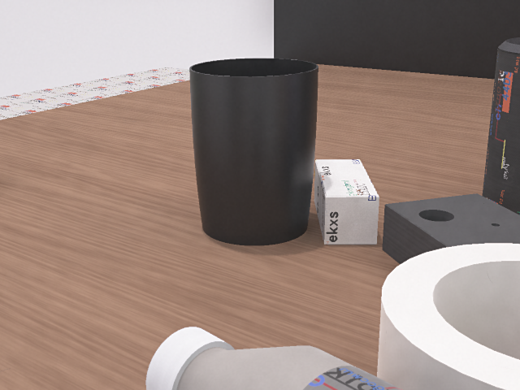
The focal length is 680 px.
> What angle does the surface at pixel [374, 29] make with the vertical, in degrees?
0°
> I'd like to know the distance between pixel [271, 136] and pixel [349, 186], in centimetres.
6.2 centimetres
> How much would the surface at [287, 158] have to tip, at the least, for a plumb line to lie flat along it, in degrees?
2°
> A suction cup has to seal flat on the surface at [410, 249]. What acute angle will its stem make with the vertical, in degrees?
90°
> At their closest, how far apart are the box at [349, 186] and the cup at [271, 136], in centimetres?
0.5 centimetres
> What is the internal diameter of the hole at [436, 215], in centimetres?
1.8 centimetres
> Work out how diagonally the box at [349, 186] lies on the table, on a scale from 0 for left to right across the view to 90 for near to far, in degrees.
90°
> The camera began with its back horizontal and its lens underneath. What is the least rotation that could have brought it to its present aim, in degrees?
71°
